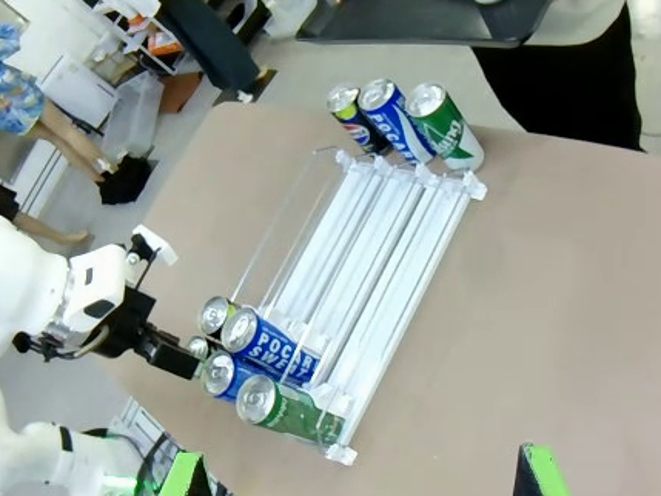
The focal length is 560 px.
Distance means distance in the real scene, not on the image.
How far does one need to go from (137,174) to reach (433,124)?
110.07 inches

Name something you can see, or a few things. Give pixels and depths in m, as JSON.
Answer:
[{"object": "table", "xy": [621, 302], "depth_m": 0.523}]

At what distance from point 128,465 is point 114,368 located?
0.669 ft

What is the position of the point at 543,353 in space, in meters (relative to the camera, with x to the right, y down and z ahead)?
(0.221, 0.109, 0.550)

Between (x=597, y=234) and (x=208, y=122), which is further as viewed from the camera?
(x=208, y=122)

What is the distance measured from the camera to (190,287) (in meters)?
0.949

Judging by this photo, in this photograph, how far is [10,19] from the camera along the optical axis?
325.1cm

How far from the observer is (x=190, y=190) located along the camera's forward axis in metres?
1.087

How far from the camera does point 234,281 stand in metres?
0.882

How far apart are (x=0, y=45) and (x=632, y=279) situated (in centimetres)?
269.2

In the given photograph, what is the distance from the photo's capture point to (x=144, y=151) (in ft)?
10.702

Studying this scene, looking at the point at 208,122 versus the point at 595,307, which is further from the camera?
the point at 208,122

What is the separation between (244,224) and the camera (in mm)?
933

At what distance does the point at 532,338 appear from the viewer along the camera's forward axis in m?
0.565

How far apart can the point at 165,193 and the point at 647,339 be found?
95.0 cm

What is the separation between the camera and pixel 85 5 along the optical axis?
3604 millimetres

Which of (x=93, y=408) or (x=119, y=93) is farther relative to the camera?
(x=119, y=93)

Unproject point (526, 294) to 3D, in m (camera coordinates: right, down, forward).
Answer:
(0.214, 0.050, 0.591)
